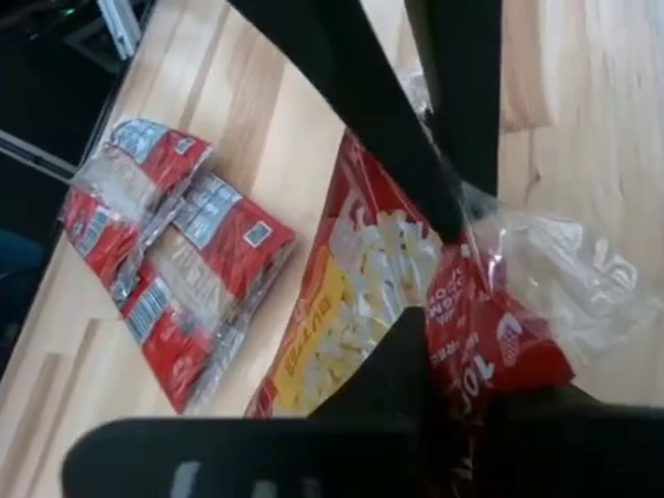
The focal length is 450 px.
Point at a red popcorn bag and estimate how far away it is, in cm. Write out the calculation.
Pixel: (132, 179)
Edge pixels: (86, 259), (165, 126)
Span in pixels = √((165 - 86)² + (259 - 126)²) = 155 px
True span ≈ 9.9 cm
Depth = focal length · true span / span in pixels = 450 · 9.9 / 155 = 28.7 cm
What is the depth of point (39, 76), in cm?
210.7
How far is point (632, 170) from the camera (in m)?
0.160
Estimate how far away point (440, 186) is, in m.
0.088
